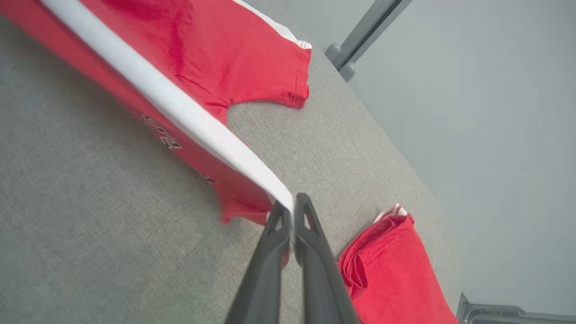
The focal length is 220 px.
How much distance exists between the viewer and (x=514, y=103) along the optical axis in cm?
46.4

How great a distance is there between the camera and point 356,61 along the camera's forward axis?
65.1 cm

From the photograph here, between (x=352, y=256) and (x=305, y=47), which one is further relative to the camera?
(x=305, y=47)

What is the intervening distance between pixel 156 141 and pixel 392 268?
0.865ft

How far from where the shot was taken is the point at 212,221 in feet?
0.647

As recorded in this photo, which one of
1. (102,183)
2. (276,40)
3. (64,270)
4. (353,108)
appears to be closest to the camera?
(64,270)

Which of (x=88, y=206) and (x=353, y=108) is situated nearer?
(x=88, y=206)

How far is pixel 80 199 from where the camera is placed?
0.544 feet

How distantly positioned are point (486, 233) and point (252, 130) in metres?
0.776

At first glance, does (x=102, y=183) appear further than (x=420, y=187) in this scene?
No

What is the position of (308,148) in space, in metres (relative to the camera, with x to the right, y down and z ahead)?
(0.025, -0.038, 0.272)

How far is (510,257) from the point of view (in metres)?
0.626

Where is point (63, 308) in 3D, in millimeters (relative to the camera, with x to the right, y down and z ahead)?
(-153, 88, 144)

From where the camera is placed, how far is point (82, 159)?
0.172m

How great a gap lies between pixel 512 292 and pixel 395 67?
793 millimetres

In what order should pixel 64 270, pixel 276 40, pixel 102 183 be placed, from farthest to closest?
1. pixel 276 40
2. pixel 102 183
3. pixel 64 270

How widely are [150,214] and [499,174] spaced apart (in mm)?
752

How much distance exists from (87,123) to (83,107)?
1.6 centimetres

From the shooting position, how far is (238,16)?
27.7 centimetres

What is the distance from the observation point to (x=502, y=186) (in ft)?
1.831

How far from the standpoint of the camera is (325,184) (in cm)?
26.6

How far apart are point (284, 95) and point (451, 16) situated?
1.560 ft

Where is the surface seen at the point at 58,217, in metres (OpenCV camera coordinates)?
(-0.168, 0.028, 0.157)
